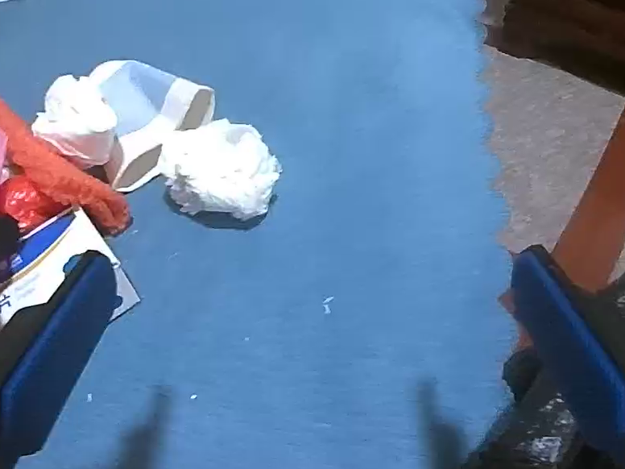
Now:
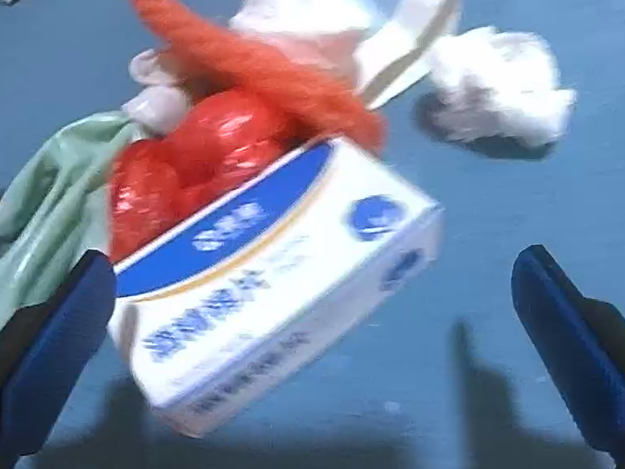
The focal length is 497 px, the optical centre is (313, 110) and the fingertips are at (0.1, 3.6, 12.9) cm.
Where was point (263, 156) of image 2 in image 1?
[31, 223]
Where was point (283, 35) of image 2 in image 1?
[54, 136]
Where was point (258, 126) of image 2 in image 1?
[28, 202]
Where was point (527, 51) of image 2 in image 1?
[245, 140]
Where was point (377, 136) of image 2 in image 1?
[114, 210]
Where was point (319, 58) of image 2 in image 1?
[77, 152]
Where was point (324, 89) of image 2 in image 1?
[60, 179]
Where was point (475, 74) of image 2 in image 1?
[179, 164]
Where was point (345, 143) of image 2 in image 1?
[80, 216]
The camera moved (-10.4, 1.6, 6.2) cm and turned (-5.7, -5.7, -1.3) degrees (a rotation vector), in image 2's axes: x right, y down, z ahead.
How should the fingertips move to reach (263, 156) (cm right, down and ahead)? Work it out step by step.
Same point in image 1: (31, 223)
Lens distortion: too large to triangulate
Depth: about 17.1 cm
Right of the camera = (x - centre x) * depth / focal length = (263 - 313) * 17.1 / 497 = -1.7 cm
Down from the camera = (y - centre y) * depth / focal length = (156 - 110) * 17.1 / 497 = 1.6 cm
From the fingertips = (right, down, depth) - fingertips = (-1.7, 1.6, 17.1) - (0.1, 3.6, 12.9) = (-1.8, -2.0, 4.2) cm
Would closing now pinch that exact spot? no
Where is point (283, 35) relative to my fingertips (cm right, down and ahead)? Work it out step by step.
Same point in image 1: (54, 136)
Lens distortion: too large to triangulate
Depth: about 19.2 cm
Right of the camera = (x - centre x) * depth / focal length = (283 - 313) * 19.2 / 497 = -1.2 cm
Down from the camera = (y - centre y) * depth / focal length = (35 - 110) * 19.2 / 497 = -2.9 cm
From the fingertips = (right, down, depth) - fingertips = (-1.2, -2.9, 19.2) - (0.1, 3.6, 12.9) = (-1.3, -6.5, 6.3) cm
Would closing now pinch that exact spot? no
